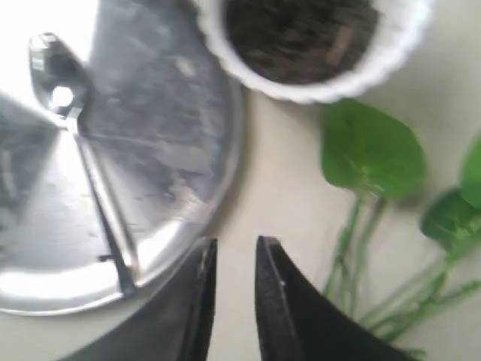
What offset, measured in the gripper's frame, separates the fingertips from the plate at pixel [166, 113]? (in centimetres) 5.3 left, 1.0 up, 17.5 forward
Is the spoon at pixel [79, 144] located at the right of the gripper, in this picture? No.
image from the wrist: is it up or down to get on the pot at pixel [398, 45] up
Sideways move to line up with the pot at pixel [398, 45], please. (in centimetres) 8.9 right
